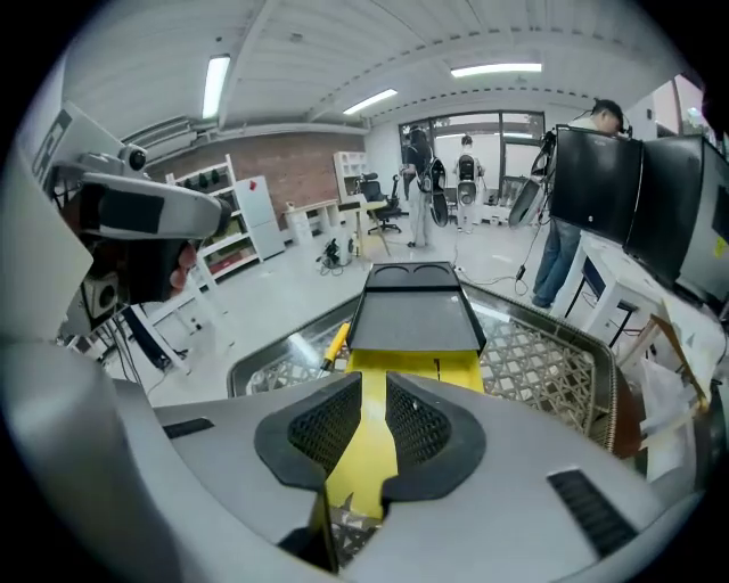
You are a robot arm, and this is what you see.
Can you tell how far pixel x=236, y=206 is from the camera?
2.44 metres

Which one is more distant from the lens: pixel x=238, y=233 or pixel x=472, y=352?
Pixel x=238, y=233

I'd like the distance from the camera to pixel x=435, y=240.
2.69 metres

